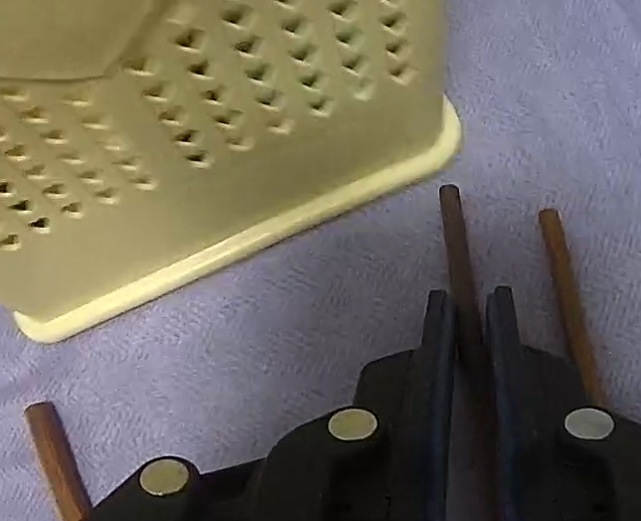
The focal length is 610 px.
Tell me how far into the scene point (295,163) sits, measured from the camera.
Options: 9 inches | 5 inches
5 inches

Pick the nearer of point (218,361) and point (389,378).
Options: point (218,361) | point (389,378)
point (389,378)

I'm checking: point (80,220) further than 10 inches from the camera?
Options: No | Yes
No

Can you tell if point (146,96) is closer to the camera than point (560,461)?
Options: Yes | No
No

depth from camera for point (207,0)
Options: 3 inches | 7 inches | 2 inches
3 inches

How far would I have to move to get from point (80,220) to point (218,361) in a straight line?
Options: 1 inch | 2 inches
2 inches

